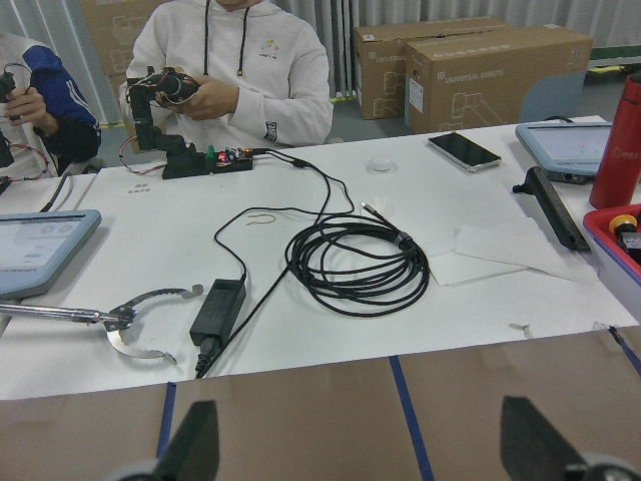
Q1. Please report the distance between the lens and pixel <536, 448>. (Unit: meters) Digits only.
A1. 0.121

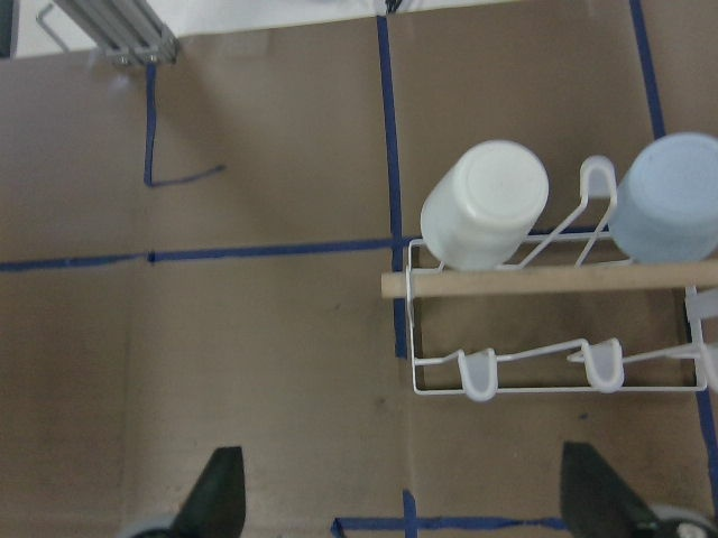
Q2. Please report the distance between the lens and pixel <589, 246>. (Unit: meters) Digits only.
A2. 0.434

